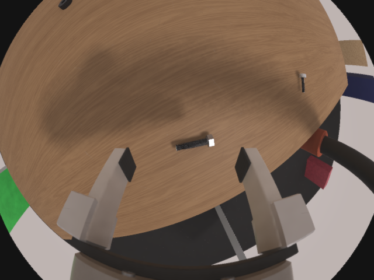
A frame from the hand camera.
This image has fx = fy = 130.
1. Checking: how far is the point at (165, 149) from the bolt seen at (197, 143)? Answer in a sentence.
They're about 4.4cm apart.
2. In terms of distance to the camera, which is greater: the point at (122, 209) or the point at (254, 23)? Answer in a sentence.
That would be the point at (122, 209).
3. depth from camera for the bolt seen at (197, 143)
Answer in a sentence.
It's 16.2cm away.
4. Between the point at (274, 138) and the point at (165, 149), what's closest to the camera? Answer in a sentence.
The point at (165, 149) is closer.
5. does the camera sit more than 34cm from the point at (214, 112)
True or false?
False
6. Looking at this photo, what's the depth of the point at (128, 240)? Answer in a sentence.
I'd say 145.6cm.
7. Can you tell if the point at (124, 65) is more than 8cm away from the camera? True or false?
True
